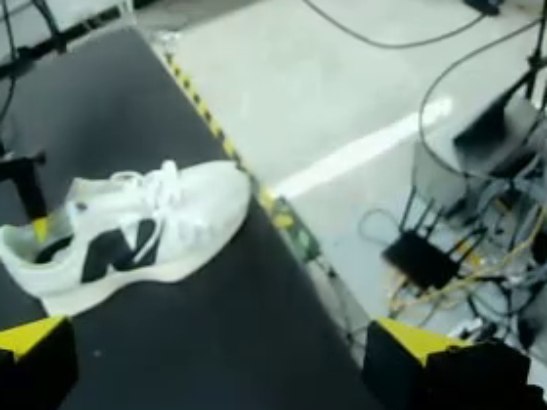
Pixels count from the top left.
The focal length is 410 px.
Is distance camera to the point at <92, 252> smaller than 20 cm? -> no
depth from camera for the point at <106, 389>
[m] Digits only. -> 0.367
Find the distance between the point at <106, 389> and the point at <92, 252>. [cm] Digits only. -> 14.4
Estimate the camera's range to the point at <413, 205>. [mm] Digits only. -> 1224
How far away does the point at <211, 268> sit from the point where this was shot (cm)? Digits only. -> 44.5
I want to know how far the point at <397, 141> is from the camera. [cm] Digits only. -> 162.7
